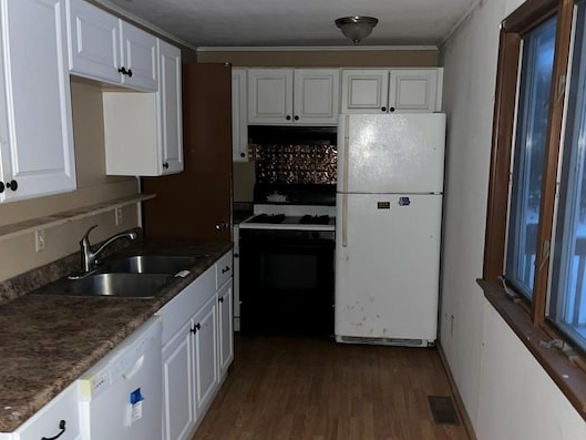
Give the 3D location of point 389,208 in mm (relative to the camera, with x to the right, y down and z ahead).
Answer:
(675, -77, 3889)

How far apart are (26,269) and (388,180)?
2.37m

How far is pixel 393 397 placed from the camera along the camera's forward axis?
330cm

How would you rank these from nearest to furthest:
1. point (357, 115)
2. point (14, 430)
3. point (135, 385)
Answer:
point (14, 430) → point (135, 385) → point (357, 115)

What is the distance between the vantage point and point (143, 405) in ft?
6.74

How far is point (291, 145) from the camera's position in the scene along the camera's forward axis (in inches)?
181

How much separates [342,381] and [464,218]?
127cm

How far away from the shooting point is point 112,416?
1785mm

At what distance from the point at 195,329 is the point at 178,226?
1067mm

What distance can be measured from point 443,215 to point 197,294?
2014 mm

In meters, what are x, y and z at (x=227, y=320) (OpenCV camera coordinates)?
(-0.41, 0.63, 3.48)

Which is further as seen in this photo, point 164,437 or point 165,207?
point 165,207

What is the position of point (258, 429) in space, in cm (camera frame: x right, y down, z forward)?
(-18, 111, 293)

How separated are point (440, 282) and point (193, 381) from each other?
2071mm

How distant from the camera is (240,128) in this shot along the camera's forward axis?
4.36 m

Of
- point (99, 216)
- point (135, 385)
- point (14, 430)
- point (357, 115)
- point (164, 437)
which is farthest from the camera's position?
point (357, 115)

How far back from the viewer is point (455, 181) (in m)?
3.58

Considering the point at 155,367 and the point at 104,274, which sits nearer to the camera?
the point at 155,367

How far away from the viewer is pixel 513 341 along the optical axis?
2.13 meters

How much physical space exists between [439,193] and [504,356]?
175 cm

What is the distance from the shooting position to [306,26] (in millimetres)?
3665

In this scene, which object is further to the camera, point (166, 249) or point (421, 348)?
point (421, 348)

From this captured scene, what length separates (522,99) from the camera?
2.42 meters
